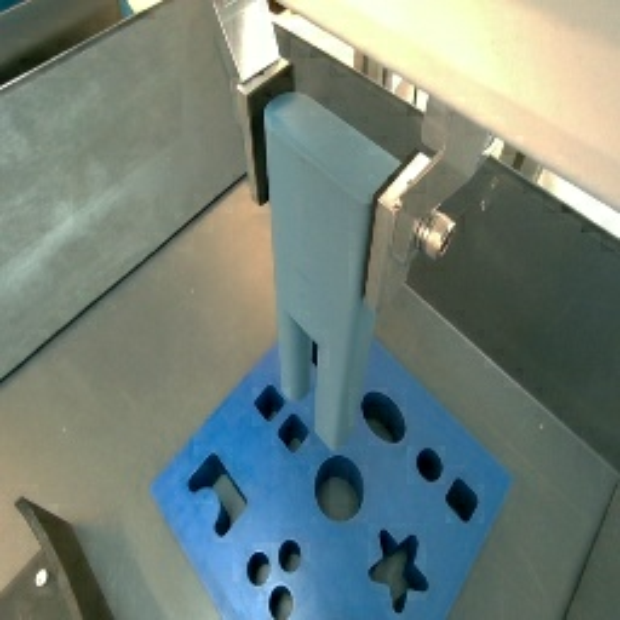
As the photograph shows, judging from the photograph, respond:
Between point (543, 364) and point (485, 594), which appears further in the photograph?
point (543, 364)

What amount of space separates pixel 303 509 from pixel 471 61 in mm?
300

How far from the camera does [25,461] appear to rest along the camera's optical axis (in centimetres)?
39.5

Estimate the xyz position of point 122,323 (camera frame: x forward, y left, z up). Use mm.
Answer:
(468, 225, -13)

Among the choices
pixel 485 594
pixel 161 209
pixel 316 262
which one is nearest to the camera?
pixel 316 262

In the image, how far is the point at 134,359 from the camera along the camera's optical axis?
44.5cm

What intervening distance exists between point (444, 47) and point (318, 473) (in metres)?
0.306

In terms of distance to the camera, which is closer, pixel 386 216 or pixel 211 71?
pixel 386 216

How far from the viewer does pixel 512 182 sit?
340 millimetres

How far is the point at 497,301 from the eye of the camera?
0.400 meters

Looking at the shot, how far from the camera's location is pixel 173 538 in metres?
0.359

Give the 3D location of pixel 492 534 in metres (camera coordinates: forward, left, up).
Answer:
(0.354, -0.179, -0.159)

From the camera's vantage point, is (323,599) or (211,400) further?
(211,400)

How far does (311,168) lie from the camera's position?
0.122m

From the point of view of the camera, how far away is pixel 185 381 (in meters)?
0.431

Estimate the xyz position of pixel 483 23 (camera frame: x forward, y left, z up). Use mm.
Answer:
(69, -33, 39)

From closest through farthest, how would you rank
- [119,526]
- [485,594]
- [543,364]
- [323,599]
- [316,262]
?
[316,262] < [323,599] < [485,594] < [119,526] < [543,364]

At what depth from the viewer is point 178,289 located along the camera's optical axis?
19.24 inches

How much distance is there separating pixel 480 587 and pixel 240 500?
227 mm

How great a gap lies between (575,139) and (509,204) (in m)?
0.324

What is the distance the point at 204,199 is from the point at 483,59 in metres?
0.519

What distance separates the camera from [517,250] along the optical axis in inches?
14.25

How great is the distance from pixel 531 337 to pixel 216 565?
0.345m
